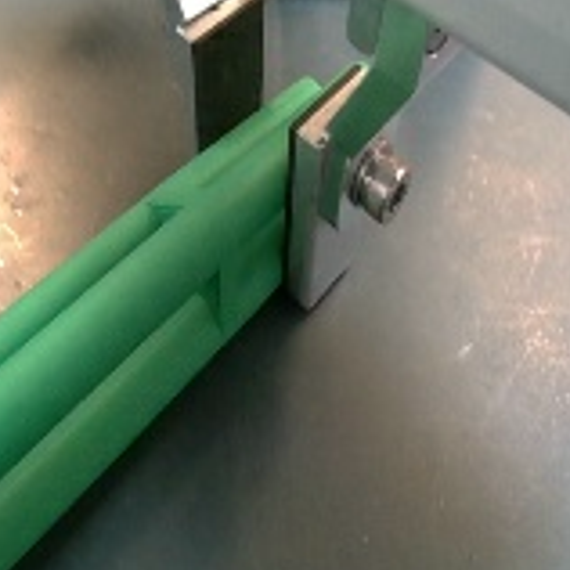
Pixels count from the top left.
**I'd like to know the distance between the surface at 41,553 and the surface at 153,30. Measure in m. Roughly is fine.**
I'd say 0.14 m.

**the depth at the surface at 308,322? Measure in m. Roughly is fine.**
Roughly 0.14 m from the viewpoint.

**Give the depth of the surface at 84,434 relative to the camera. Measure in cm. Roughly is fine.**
Close to 11 cm.

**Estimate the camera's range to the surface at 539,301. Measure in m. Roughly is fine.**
I'd say 0.15 m.

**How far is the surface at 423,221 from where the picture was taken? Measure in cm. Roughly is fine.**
Depth: 16 cm.

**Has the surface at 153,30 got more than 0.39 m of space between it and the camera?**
no

